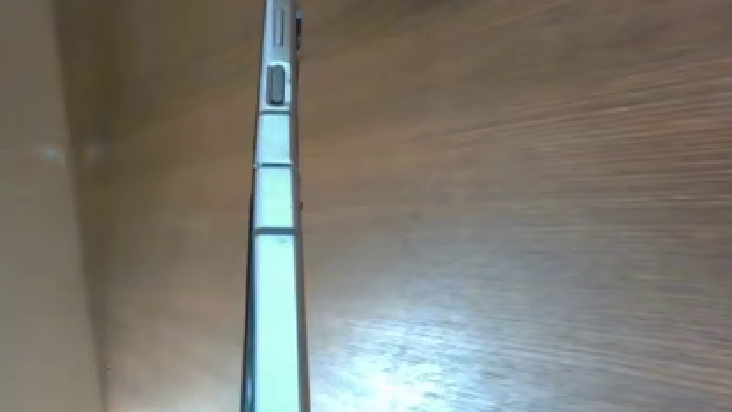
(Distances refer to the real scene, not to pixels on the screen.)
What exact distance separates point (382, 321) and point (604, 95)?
170 millimetres

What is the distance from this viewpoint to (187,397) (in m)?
0.554

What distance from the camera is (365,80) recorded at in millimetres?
333

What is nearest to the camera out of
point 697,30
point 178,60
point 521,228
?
point 697,30

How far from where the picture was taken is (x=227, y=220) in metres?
0.460

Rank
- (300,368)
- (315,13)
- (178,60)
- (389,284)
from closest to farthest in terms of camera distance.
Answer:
(300,368) → (389,284) → (315,13) → (178,60)

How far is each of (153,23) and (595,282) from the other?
466mm

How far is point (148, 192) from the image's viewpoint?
58.1 centimetres

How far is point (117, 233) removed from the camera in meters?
0.669

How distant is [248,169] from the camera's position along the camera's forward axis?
16.95 inches

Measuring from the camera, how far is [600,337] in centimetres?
24.6

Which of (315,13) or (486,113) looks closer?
(486,113)

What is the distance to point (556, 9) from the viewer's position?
250mm

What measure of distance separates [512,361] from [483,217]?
0.228 ft

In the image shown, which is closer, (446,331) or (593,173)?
(593,173)

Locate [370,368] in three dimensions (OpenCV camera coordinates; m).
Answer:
(0.002, 0.100, 0.349)

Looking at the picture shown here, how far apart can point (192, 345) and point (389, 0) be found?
14.83 inches

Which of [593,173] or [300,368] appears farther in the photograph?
[593,173]

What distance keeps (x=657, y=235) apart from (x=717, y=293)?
27mm

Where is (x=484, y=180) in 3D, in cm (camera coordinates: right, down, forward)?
(5.5, -1.1, 28.1)

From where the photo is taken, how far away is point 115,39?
24.31 inches

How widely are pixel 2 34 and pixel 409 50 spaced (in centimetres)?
67.5

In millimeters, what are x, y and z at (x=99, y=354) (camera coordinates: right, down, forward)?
(-388, 217, 778)
